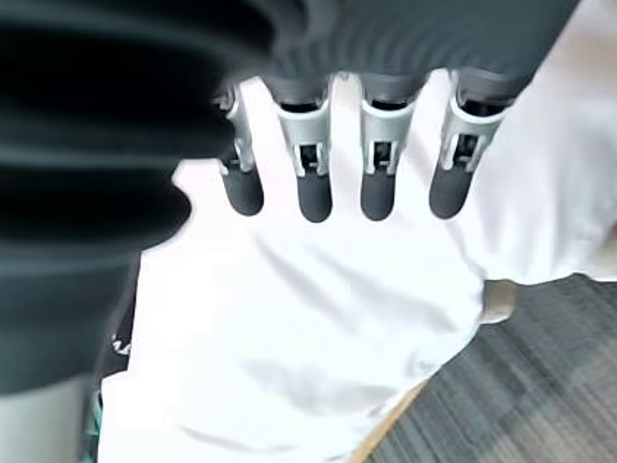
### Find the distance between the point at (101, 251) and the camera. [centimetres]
~7 centimetres

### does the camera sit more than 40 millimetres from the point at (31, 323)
Yes

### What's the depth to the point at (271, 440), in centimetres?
~42 centimetres

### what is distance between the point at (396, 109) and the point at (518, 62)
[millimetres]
~56 millimetres

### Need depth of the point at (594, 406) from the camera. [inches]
~26 inches

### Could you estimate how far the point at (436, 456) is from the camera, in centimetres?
~90 centimetres

